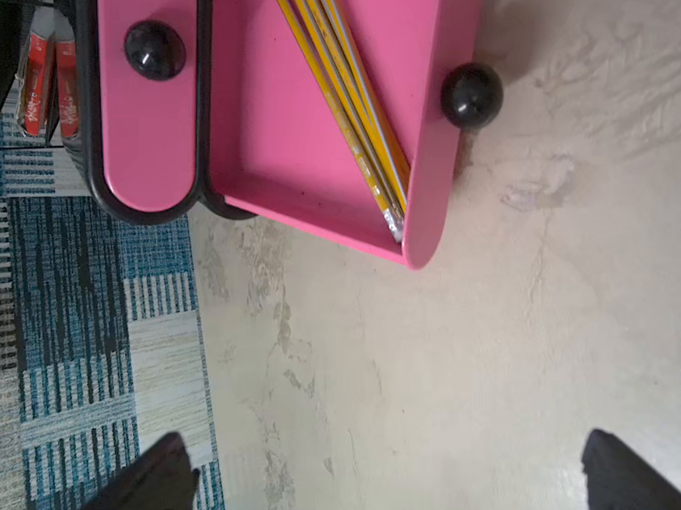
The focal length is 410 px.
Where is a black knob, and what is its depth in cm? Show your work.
Location: (155, 48)
Edges: (140, 74), (169, 26)
Apparent size = √((169 - 140)² + (74 - 26)²) = 56 px
Real size ≈ 3.0 cm
Distance from the camera = focal length × real size / apparent size = 410 × 3.0 / 56 = 22.0 cm
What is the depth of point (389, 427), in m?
0.342
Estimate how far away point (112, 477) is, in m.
0.664
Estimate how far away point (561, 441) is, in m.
0.228
